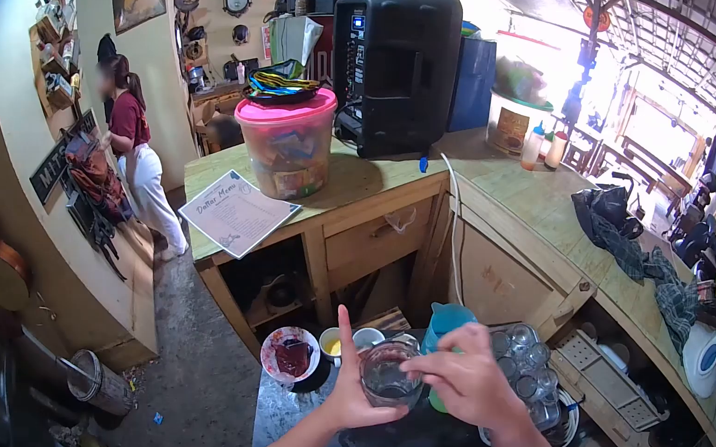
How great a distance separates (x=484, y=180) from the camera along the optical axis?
0.835 meters

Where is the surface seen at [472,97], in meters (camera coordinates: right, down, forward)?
(0.509, -0.573, 1.131)

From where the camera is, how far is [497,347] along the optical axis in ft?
2.024

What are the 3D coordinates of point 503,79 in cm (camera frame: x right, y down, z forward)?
(51.7, -52.5, 84.4)

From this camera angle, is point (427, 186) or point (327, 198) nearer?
point (327, 198)

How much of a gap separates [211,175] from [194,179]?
0.209ft

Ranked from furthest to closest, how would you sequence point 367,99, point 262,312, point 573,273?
point 262,312 → point 367,99 → point 573,273

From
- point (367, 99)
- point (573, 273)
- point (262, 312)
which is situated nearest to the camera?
point (573, 273)

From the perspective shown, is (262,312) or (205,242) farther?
(262,312)

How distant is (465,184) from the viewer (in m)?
0.832

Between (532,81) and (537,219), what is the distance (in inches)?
19.01

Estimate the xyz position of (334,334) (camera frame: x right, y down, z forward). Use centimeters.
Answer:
(-6.4, 29.0, 71.1)

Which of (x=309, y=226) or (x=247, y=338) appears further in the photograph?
(x=247, y=338)

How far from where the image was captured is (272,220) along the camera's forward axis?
0.675 m

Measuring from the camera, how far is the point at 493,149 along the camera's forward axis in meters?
0.993

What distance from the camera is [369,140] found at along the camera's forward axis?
86.4cm

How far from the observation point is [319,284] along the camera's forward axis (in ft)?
2.890

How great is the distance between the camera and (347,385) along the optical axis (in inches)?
12.28

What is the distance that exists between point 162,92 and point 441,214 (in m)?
2.801

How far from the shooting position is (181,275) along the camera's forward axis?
6.110 feet

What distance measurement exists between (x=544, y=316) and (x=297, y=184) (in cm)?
81.6

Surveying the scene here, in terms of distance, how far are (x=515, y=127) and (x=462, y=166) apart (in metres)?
0.275

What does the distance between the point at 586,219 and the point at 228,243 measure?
99.4 centimetres
